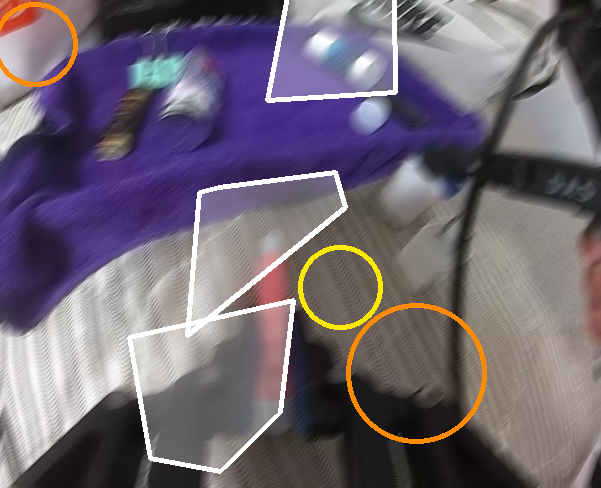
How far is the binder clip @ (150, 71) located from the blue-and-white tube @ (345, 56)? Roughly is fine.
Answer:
0.18 metres.
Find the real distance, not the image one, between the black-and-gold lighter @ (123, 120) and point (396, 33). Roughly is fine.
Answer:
0.31 metres.
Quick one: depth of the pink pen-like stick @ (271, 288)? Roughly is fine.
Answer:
0.12 metres.
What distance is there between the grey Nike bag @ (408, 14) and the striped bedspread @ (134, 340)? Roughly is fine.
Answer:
0.40 metres.
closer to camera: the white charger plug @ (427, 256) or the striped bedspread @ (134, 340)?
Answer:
The striped bedspread.
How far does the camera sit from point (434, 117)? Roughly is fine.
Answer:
0.24 metres.
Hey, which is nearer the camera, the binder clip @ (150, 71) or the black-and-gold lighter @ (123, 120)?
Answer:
The black-and-gold lighter.
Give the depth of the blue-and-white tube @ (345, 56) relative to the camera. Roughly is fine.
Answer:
0.23 metres.
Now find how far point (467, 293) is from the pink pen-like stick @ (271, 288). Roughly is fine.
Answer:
0.12 metres.
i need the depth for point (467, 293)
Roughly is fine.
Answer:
0.16 metres.
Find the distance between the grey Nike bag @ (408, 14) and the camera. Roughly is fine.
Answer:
0.24 metres.
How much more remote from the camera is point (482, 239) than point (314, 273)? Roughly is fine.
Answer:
0.04 metres.
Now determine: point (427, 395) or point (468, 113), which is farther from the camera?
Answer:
Point (468, 113).
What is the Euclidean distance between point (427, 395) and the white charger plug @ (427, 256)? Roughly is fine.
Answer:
0.08 metres.
